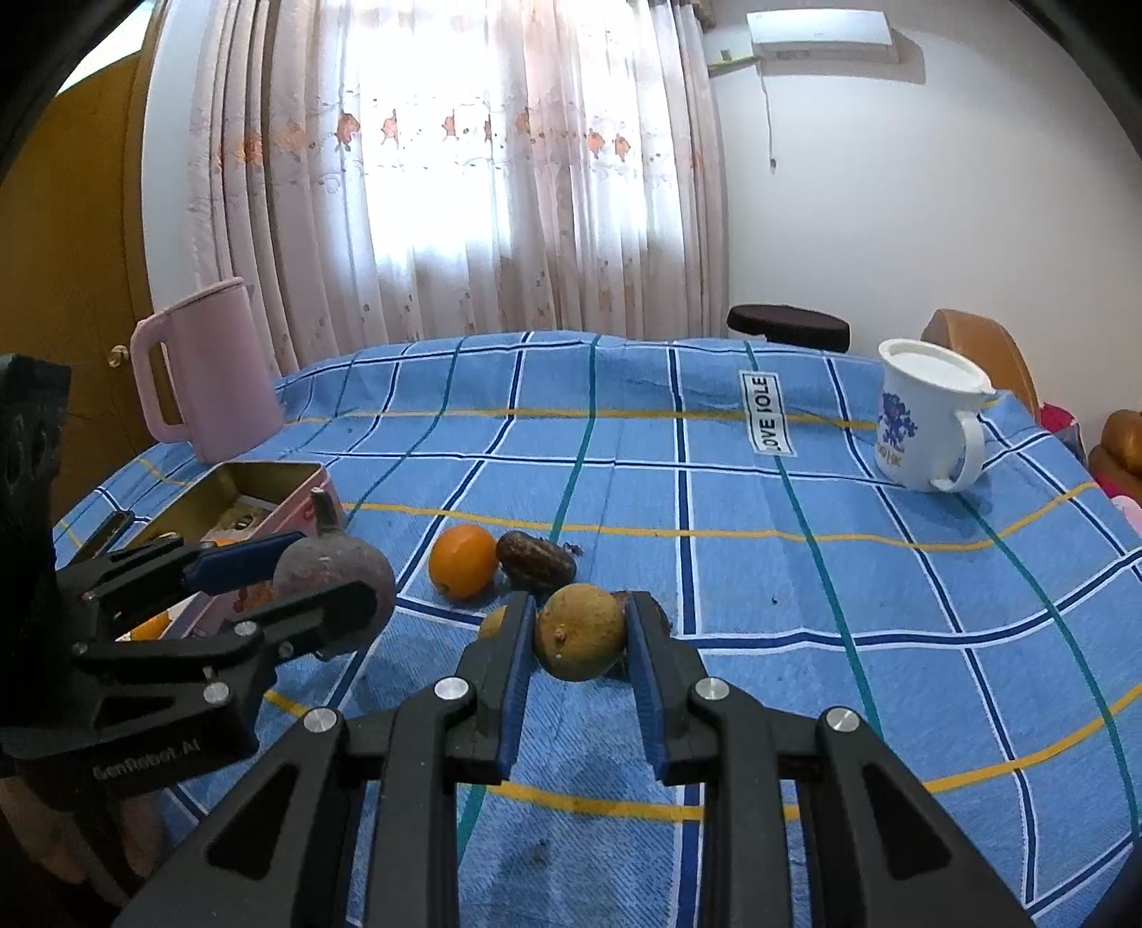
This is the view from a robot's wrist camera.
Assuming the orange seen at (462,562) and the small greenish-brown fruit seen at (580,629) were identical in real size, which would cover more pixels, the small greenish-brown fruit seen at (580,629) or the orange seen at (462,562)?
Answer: The small greenish-brown fruit.
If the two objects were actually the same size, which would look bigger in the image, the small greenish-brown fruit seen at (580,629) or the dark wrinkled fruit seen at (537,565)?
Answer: The small greenish-brown fruit.
